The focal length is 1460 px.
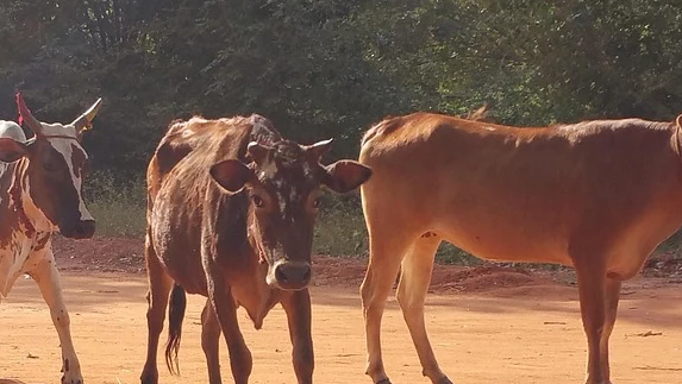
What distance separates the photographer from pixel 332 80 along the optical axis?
80.1 feet

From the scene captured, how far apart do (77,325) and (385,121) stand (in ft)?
13.9

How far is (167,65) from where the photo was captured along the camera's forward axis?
2687cm

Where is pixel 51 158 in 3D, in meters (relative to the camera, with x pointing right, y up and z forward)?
(-1.81, 0.21, 9.02)

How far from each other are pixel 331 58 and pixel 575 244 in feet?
49.5

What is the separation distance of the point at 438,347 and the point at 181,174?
406 centimetres

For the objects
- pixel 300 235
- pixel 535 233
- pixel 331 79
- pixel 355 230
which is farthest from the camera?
pixel 331 79

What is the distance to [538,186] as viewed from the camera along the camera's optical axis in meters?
9.68

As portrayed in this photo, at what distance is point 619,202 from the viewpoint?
9519 mm

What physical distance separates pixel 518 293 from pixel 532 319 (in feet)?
7.05

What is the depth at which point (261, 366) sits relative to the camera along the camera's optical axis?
10.4 meters

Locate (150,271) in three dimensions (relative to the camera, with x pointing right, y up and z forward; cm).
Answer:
(-116, -49, 887)

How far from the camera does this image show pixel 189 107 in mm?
25775

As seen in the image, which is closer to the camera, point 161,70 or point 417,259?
point 417,259

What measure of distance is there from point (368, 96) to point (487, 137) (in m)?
14.5

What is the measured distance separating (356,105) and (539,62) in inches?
138

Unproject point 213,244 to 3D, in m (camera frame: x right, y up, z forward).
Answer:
(-0.65, -0.27, 7.48)

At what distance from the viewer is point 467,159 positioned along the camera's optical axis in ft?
32.4

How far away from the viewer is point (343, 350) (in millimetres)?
11428

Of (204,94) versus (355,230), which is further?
(204,94)

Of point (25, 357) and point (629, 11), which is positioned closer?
point (25, 357)

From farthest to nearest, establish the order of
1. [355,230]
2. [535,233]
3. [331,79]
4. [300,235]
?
1. [331,79]
2. [355,230]
3. [535,233]
4. [300,235]

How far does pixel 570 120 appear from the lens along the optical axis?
862 inches
